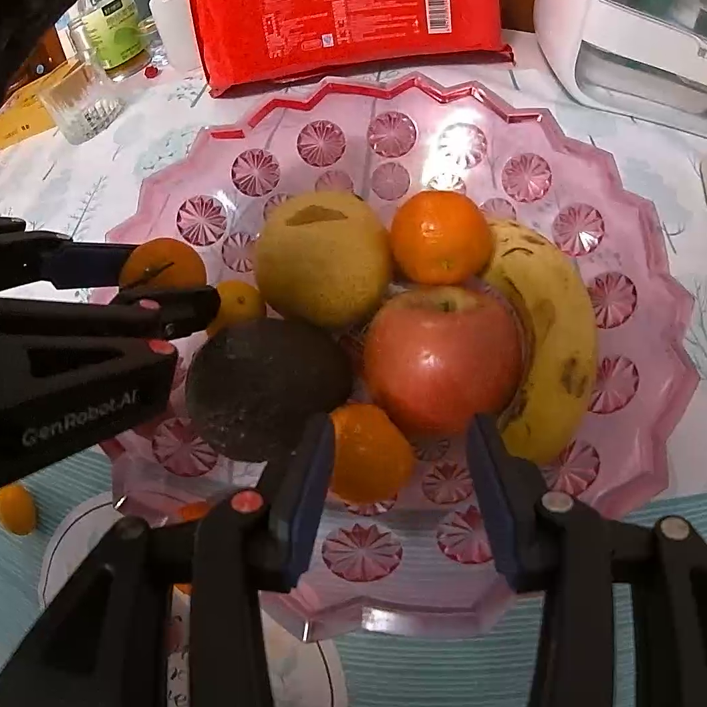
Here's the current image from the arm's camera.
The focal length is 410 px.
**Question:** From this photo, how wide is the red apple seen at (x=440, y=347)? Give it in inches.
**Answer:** 2.5 in

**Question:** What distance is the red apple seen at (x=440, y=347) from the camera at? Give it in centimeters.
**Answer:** 15.2 cm

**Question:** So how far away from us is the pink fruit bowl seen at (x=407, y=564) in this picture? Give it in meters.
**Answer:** 0.124 m

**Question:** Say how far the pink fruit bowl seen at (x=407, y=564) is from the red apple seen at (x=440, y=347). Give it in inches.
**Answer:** 3.2 in

